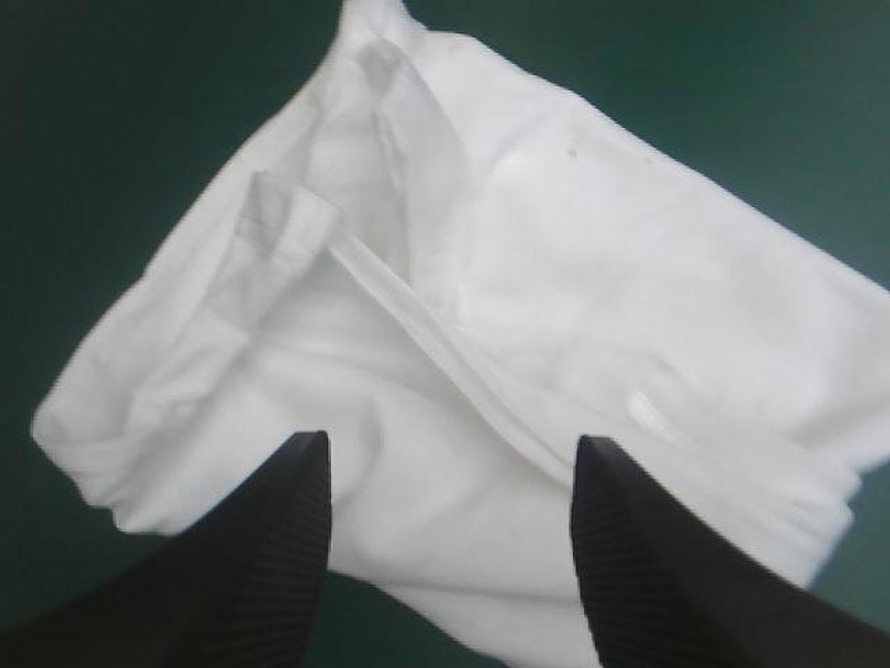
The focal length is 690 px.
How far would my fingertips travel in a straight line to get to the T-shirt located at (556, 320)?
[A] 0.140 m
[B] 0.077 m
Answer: [A]
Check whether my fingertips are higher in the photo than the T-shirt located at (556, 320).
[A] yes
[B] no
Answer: [B]
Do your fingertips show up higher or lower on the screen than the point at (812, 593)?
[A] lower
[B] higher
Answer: [B]
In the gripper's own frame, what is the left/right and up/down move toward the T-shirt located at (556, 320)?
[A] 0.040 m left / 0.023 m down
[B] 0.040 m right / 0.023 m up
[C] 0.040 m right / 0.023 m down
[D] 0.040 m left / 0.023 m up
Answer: [C]
